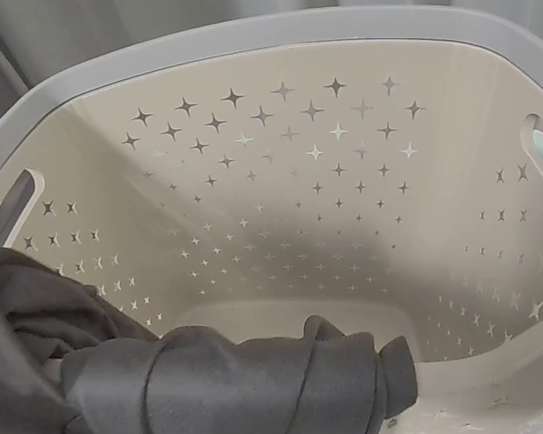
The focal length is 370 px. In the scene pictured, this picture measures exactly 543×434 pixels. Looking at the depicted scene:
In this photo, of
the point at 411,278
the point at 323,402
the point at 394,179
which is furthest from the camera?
the point at 411,278

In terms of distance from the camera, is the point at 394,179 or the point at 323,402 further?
the point at 394,179

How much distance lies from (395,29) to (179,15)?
447 millimetres

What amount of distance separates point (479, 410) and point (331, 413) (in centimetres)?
8.7

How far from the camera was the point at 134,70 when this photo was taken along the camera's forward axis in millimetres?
295

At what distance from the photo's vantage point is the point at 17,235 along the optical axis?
0.810 ft

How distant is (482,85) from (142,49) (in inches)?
9.86

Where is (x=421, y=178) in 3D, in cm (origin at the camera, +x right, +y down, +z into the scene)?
(13.5, -3.9, 34.0)

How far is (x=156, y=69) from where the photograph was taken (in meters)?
0.295

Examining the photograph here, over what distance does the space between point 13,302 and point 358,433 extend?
132 mm

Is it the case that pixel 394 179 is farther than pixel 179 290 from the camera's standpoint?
No

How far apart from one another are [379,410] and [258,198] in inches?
11.60

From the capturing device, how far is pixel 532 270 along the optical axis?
215 millimetres

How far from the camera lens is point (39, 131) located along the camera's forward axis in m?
0.279

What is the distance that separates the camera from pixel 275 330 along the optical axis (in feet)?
1.580

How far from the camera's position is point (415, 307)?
0.430 meters

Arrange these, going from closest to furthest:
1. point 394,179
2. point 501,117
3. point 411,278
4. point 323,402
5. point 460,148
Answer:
point 323,402, point 501,117, point 460,148, point 394,179, point 411,278

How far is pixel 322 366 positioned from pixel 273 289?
0.385 metres

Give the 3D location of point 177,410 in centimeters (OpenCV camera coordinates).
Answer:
(-3.1, 6.5, 11.0)

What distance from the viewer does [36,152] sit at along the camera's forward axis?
275 mm

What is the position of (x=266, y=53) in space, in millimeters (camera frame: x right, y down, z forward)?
(-1, -126, 286)

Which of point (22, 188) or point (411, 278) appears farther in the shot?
point (411, 278)

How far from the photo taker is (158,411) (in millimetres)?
111
